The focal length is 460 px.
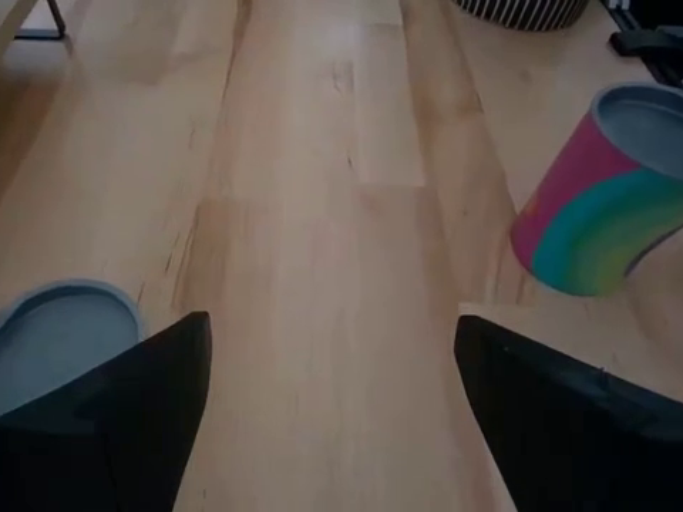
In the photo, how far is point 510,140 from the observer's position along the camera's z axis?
1.053ft

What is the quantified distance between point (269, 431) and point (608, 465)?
0.146m

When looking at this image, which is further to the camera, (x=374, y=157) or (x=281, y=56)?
(x=281, y=56)

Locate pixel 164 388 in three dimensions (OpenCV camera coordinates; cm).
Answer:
(-2.9, 2.2, 7.3)

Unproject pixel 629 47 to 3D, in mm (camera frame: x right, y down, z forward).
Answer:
(235, -171, 399)

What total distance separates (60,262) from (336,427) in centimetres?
15.7

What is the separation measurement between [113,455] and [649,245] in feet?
0.764

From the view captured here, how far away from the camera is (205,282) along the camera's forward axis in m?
0.225

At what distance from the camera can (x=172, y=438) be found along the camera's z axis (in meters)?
0.078

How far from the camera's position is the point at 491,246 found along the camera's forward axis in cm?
26.4

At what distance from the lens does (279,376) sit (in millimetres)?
203

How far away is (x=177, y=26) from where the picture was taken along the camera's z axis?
35.8 centimetres

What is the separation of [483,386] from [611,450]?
0.106ft

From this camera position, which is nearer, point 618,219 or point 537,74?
point 618,219

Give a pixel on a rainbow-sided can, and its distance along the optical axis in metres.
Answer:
(619, 192), 0.198 metres

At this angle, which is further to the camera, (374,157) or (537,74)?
(537,74)

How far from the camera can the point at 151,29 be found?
35.1 cm

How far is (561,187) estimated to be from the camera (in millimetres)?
220
